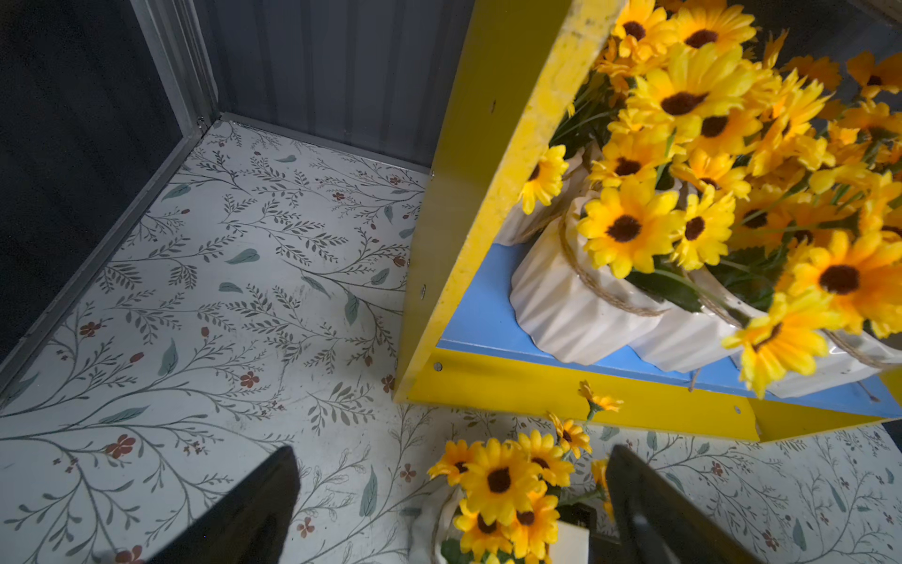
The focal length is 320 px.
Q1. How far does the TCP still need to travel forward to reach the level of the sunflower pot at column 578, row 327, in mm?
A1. 101

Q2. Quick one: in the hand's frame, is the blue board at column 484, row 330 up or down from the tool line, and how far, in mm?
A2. down 41

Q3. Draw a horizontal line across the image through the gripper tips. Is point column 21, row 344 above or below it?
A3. Above.

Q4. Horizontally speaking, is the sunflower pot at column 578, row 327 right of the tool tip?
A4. Yes.

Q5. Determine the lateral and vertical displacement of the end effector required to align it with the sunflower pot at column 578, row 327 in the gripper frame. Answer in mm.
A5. right 79 / down 25

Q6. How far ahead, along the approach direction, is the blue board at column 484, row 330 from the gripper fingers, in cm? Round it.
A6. 12

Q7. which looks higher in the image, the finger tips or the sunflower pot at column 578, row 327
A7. The sunflower pot at column 578, row 327.

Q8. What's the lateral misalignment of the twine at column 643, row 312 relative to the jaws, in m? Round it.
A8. right 0.11

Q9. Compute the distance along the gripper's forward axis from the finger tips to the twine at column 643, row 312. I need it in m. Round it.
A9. 0.09

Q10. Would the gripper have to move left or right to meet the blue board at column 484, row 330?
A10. right

